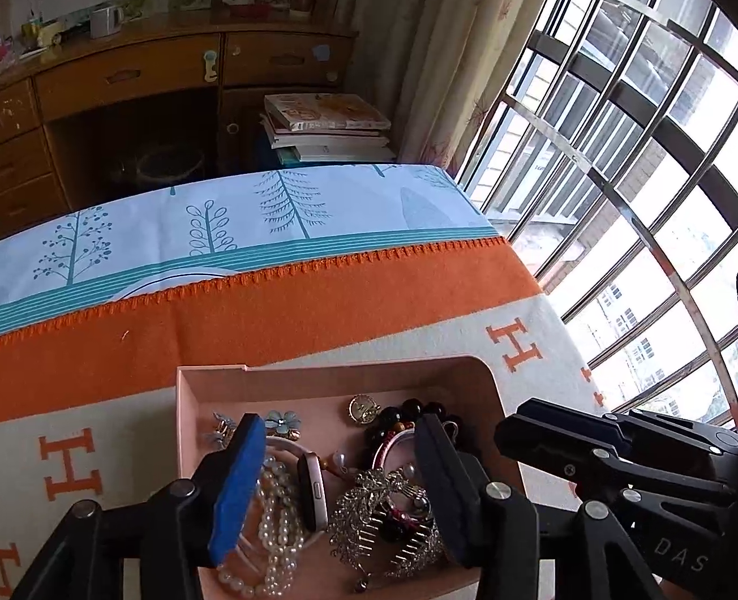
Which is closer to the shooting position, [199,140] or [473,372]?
[473,372]

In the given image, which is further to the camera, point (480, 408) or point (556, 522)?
point (480, 408)

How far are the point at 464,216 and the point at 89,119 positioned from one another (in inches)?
43.32

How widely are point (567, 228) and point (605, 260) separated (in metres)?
0.271

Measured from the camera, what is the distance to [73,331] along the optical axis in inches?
7.19

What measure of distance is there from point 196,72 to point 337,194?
2.208ft

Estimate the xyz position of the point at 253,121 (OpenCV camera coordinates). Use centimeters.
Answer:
(-30.3, -50.3, 83.6)

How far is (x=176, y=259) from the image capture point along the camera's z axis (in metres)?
0.244

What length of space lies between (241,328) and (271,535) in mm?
136

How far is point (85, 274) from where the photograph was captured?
0.212 m

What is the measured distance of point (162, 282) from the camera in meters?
0.229

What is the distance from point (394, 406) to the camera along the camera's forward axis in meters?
0.215

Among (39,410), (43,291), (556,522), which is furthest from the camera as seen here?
(43,291)

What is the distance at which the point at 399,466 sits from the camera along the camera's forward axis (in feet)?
0.633

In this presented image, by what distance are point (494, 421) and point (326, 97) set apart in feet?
2.647

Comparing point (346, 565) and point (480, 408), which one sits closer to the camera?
point (346, 565)

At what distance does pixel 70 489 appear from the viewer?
0.125m

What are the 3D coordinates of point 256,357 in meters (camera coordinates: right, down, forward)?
(-0.072, 0.037, 0.214)

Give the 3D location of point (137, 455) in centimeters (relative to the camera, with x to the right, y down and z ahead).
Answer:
(-13.4, 8.9, 15.5)

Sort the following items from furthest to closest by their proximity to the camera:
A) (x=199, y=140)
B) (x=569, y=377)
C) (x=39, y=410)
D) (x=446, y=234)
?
(x=199, y=140) > (x=446, y=234) > (x=569, y=377) > (x=39, y=410)

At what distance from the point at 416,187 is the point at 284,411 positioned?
11.51 inches

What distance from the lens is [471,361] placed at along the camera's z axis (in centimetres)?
20.5

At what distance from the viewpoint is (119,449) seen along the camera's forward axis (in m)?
0.152
